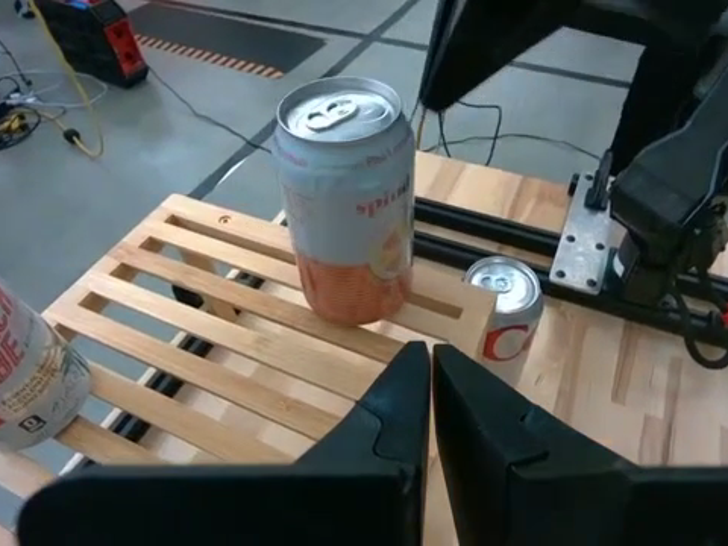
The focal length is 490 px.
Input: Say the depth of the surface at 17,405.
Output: 22.5cm
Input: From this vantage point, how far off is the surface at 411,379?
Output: 8.3cm
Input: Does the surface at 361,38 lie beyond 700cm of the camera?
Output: No
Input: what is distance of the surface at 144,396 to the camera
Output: 26.5cm
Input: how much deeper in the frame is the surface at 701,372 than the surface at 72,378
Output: 17.7cm
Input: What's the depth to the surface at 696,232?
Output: 37.0cm
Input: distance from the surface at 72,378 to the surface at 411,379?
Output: 22.9cm
